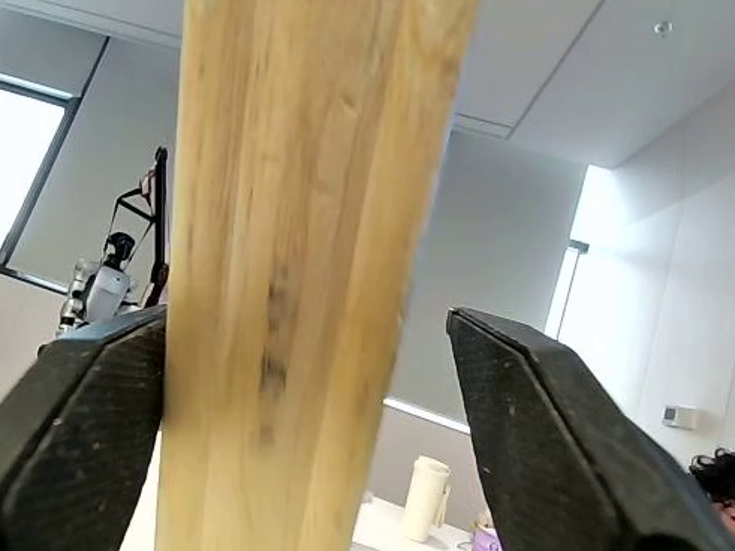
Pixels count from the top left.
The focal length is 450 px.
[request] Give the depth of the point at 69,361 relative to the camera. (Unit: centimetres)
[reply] 6.4 centimeters
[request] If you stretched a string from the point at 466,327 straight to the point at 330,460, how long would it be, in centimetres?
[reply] 3.8 centimeters
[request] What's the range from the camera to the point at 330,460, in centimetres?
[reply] 8.1 centimeters
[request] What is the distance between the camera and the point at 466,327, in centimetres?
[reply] 9.5 centimeters
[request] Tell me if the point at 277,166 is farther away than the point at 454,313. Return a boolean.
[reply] False
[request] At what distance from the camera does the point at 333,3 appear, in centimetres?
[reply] 6.8 centimeters
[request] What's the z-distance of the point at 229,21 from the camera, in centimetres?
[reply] 6.9 centimeters
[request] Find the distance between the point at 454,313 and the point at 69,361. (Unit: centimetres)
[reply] 7.4 centimeters
